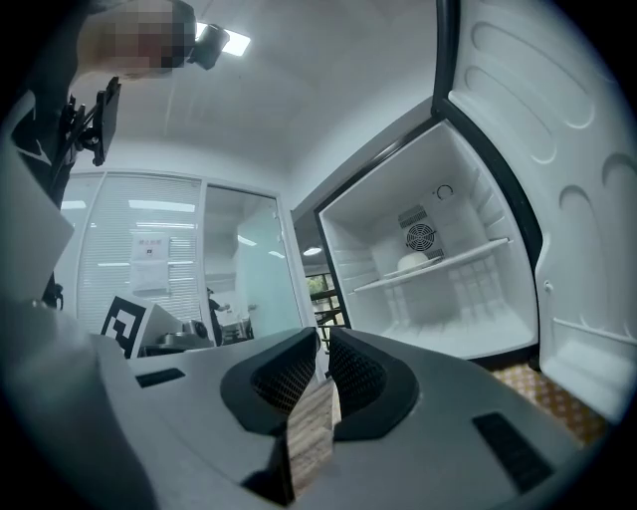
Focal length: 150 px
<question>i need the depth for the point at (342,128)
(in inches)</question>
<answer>55.5 in</answer>
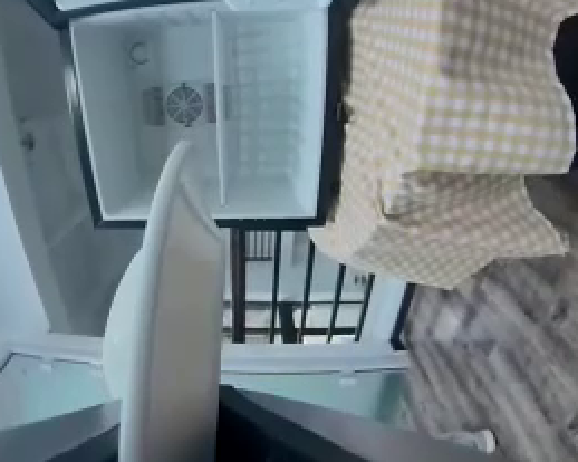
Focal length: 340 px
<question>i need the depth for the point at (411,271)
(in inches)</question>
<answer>26.1 in</answer>
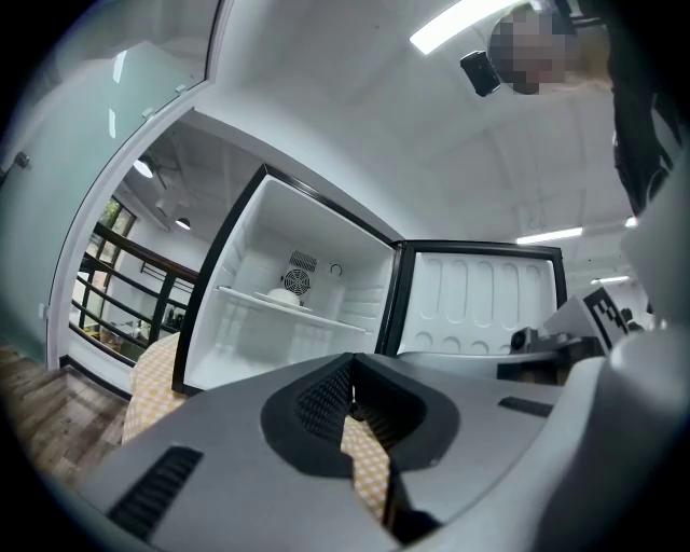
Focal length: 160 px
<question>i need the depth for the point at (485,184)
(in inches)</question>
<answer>85.0 in</answer>
